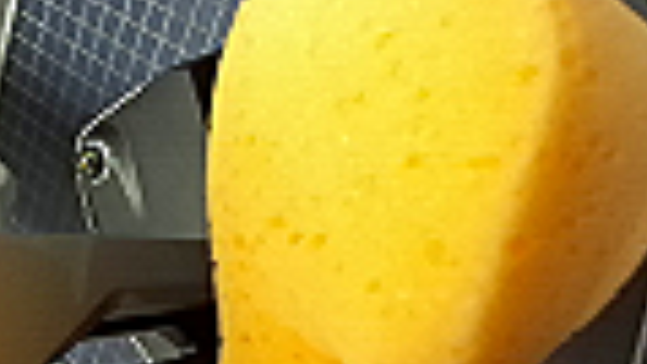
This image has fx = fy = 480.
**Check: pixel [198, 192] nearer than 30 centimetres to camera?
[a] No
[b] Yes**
a

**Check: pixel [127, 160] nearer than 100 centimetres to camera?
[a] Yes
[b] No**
a

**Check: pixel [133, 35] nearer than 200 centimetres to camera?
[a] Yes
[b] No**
a

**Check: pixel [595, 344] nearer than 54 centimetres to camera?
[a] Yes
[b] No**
a

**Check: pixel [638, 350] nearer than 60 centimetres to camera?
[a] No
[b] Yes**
b

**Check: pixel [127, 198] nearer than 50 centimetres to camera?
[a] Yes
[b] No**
b

